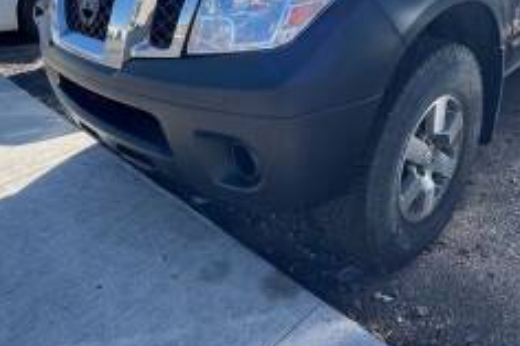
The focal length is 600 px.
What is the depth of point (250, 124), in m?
2.301
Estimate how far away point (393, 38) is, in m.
2.442
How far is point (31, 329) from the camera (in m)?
2.662
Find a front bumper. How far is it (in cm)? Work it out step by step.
Position in the image: (245, 109)
Endpoints: (73, 117), (382, 95)
Size in pixels = √((382 - 73)² + (117 - 95)²) = 310 px
Real size ≈ 123.2 cm
Distance = focal length × real size / size in pixels = 600 × 123.2 / 310 = 238.5 cm
